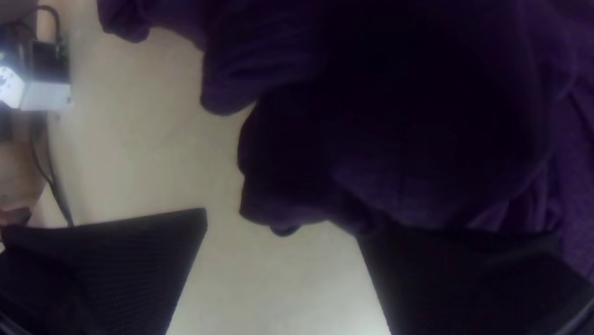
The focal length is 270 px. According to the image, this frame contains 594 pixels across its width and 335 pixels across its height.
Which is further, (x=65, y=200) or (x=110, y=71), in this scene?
(x=65, y=200)

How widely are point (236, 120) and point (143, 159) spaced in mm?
96

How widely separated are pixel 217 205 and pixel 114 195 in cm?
12.3

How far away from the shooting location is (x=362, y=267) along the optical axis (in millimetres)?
164

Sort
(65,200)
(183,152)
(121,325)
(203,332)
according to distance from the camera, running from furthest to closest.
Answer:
(65,200) → (203,332) → (183,152) → (121,325)

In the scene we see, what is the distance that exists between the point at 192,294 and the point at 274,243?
3.99 inches

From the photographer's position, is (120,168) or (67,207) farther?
(67,207)

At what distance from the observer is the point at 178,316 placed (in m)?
0.220

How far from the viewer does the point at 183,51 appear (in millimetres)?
174

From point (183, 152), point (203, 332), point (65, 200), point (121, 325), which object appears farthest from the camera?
point (65, 200)

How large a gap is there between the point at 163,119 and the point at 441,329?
0.209m

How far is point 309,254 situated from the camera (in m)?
0.171

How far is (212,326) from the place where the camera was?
0.686 ft

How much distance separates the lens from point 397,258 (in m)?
0.085

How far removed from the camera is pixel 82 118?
221 mm

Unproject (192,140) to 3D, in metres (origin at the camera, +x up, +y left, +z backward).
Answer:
(0.019, 0.074, -0.182)

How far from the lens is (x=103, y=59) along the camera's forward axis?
20.1 cm

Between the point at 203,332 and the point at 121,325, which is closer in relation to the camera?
the point at 121,325

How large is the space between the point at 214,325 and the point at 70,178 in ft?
0.781

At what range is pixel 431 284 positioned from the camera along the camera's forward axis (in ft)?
0.217

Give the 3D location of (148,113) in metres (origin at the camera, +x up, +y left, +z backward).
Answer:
(0.042, 0.119, -0.191)

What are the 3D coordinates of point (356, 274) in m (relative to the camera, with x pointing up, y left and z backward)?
(-0.070, -0.039, -0.165)

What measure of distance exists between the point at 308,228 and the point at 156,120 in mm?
140
